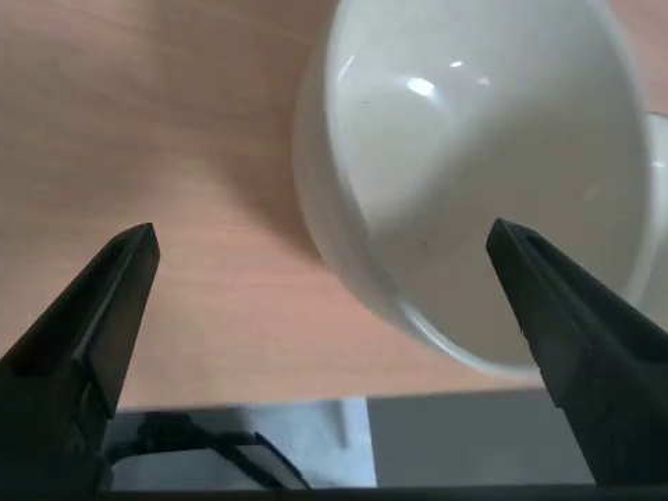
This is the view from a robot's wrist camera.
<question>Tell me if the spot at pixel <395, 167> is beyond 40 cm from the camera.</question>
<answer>no</answer>
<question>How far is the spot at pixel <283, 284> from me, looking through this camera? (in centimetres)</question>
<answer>approx. 16.3 cm</answer>
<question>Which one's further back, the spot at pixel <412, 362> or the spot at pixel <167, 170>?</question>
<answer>the spot at pixel <412, 362></answer>
